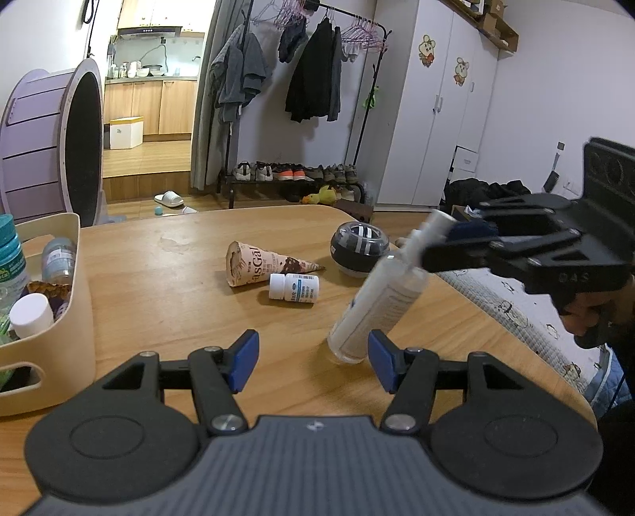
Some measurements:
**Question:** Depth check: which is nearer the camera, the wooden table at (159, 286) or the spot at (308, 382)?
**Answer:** spot at (308, 382)

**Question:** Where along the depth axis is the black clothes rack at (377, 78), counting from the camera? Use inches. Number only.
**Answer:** 74.1

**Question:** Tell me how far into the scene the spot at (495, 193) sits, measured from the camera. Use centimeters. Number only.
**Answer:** 132.7

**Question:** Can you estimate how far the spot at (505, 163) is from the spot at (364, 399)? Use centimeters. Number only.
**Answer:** 284.1

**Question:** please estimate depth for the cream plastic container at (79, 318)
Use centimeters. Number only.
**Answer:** 14.7

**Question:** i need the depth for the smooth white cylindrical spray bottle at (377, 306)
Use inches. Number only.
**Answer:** 7.7

